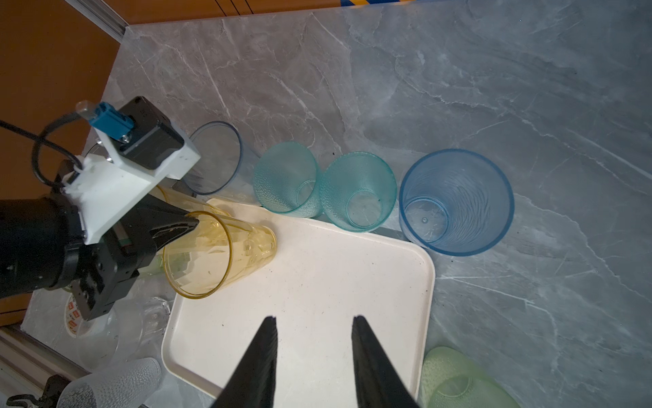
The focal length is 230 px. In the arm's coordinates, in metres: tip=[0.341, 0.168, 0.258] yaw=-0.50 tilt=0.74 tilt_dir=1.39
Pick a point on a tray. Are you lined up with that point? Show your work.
Tray: pixel (336, 275)
Spot straight below the gripper: (364, 275)
Gap right in the picture ≈ -0.040 m
Gap up in the picture ≈ 0.000 m
Picture right, in the arm's axes = (cos(yaw), sin(yaw)) = (cos(-0.50), sin(-0.50)) = (0.878, -0.479)
Picture up, in the arm's axes = (-sin(yaw), cos(yaw)) = (0.479, 0.878)
Move = gap right · picture right + gap up · picture up = -0.040 · (0.878, -0.479) + 0.000 · (0.479, 0.878) = (-0.035, 0.019) m
New position = tip + move = (0.341, 0.168) + (-0.035, 0.019) = (0.306, 0.187) m
Distance to move = √((-0.035)² + 0.019²) = 0.040 m
Lined up (within 0.02 m)? 0.040 ≥ 0.02, so no
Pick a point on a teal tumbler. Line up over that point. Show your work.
Teal tumbler: pixel (354, 208)
Spot straight below the gripper: (364, 275)
Gap right in the picture ≈ -0.010 m
Gap up in the picture ≈ 0.090 m
Picture right, in the arm's axes = (cos(yaw), sin(yaw)) = (cos(-0.50), sin(-0.50)) = (0.878, -0.479)
Picture up, in the arm's axes = (-sin(yaw), cos(yaw)) = (0.479, 0.878)
Move = gap right · picture right + gap up · picture up = -0.010 · (0.878, -0.479) + 0.090 · (0.479, 0.878) = (0.034, 0.084) m
New position = tip + move = (0.341, 0.168) + (0.034, 0.084) = (0.375, 0.252) m
Distance to move = √(0.034² + 0.084²) = 0.091 m
Already lined up (within 0.02 m)? 0.091 ≥ 0.02, so no
